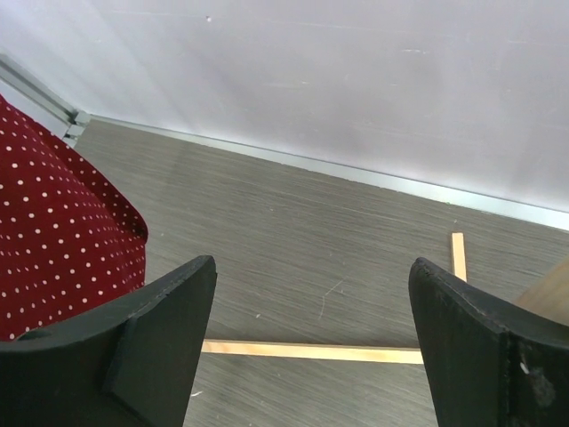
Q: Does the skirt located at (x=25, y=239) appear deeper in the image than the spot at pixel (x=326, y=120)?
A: No.
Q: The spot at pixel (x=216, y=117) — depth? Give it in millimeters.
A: Relative to the camera, the spot at pixel (x=216, y=117) sits at a depth of 575 mm.
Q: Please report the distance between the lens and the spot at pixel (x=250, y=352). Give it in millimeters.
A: The range from the camera to the spot at pixel (x=250, y=352) is 475 mm.
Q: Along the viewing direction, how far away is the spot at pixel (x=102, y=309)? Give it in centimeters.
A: The camera is separated from the spot at pixel (x=102, y=309) by 9.4 cm.
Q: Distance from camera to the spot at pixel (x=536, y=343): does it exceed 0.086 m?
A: No.
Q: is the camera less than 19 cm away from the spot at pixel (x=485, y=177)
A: No.
